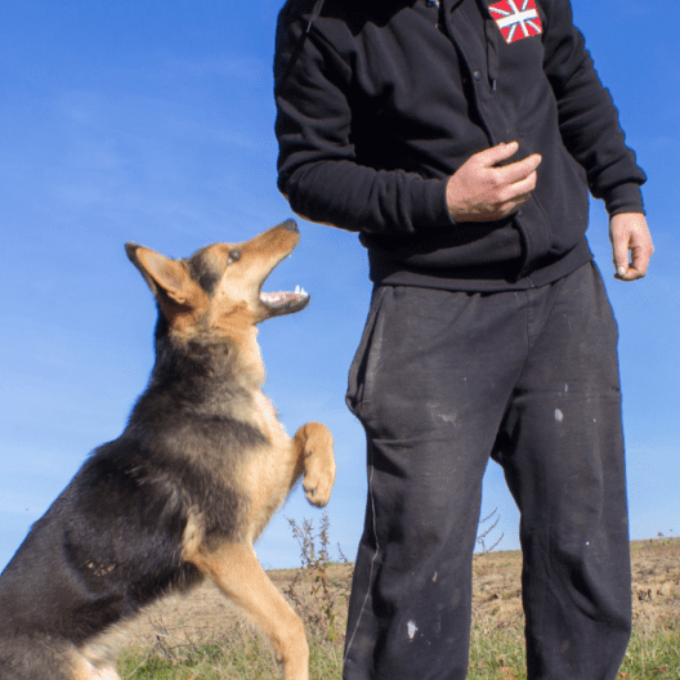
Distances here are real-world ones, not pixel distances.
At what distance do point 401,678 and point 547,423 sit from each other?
1.07m

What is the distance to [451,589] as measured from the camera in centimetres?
340

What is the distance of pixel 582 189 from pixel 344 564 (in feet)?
26.3

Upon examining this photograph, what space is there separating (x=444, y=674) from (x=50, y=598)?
1521mm

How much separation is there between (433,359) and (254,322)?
1390 millimetres

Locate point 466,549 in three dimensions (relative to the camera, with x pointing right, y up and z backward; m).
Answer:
(0.45, -0.75, -3.46)

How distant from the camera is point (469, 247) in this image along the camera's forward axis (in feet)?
11.4

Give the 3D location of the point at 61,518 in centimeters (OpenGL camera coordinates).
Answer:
(-115, -74, -388)

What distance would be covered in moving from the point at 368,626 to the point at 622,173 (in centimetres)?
203

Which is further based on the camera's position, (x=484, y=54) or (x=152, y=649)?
(x=152, y=649)

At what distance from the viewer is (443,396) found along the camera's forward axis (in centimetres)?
343

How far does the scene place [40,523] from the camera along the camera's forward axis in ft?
12.9

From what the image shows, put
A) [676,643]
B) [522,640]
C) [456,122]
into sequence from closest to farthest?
1. [456,122]
2. [676,643]
3. [522,640]

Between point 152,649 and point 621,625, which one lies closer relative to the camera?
point 621,625

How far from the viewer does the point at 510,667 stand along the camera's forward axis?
6460 mm

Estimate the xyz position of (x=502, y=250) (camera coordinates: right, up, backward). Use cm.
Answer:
(58, 32, -349)

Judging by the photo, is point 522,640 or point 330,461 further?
point 522,640

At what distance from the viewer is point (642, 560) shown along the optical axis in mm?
11856

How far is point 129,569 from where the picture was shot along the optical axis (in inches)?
147

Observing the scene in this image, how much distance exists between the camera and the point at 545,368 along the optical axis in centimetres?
363

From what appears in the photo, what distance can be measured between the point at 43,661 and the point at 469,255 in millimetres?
2183

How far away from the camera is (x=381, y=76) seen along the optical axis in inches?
136

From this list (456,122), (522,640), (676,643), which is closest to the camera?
(456,122)
